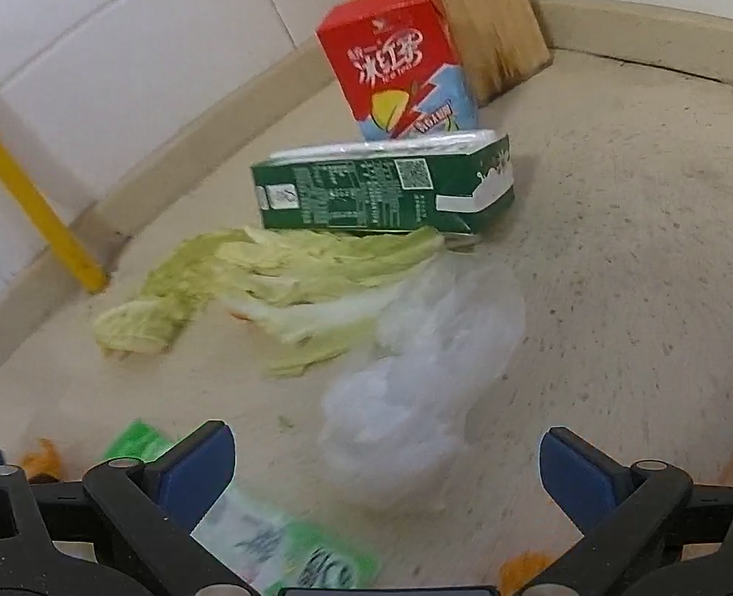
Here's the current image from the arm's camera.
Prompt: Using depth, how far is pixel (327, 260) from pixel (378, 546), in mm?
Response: 140 millimetres

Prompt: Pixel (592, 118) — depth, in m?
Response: That's 0.303 metres.

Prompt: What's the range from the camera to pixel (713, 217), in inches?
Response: That's 8.7 inches.

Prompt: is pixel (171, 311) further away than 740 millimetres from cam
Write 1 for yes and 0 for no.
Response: 0

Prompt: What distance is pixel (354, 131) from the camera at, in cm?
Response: Approximately 39.7 centimetres.

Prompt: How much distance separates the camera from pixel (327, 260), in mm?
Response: That's 272 millimetres.

